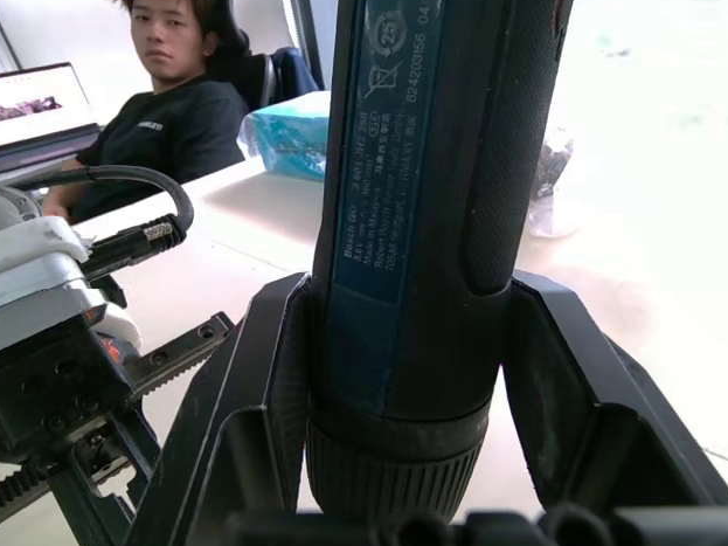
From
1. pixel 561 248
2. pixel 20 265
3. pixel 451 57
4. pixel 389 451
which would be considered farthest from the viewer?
pixel 561 248

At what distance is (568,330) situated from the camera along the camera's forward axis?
6.8cm

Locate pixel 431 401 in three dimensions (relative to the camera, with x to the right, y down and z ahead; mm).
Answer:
(11, 22, 78)

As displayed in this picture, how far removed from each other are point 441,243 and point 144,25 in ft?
3.901

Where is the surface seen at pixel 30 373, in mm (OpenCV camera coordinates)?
(-111, 33, 149)

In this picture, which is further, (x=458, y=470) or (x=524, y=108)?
(x=458, y=470)

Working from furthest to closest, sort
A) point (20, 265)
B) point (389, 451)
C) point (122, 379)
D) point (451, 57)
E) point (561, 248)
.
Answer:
point (561, 248) → point (122, 379) → point (20, 265) → point (389, 451) → point (451, 57)

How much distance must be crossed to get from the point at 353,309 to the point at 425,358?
0.047 ft

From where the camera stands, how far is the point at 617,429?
5.9 centimetres

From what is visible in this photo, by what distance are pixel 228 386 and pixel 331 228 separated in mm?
29

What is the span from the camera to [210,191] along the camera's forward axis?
2.128 ft

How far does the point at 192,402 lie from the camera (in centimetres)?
6.1

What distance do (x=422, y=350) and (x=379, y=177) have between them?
2.8 centimetres

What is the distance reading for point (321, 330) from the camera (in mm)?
80

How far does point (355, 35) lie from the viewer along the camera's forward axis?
2.56 inches

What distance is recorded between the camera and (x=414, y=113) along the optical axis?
0.063 meters

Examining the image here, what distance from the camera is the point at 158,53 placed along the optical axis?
3.357 ft

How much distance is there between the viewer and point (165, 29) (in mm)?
1002

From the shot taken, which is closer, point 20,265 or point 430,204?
point 430,204

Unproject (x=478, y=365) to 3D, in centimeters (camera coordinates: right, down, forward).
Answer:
(1.9, 1.5, 7.7)

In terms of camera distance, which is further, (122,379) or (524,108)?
(122,379)
